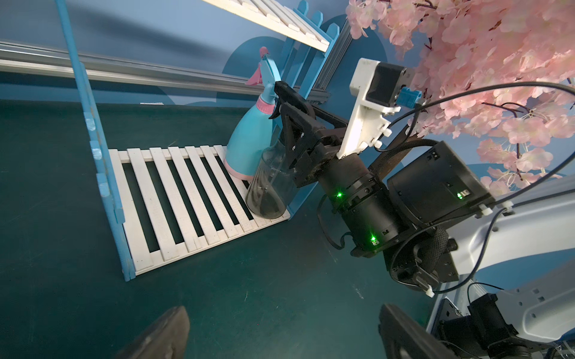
the point at [419, 67] further from lens than the point at [228, 245]
Yes or no?
Answer: yes
What's the length of the vector from the point at [493, 132] to the point at [419, 67]? [centimetres]
Answer: 19.2 cm
Camera distance of the point at [483, 116]? [centimetres]
Answer: 38.5 cm
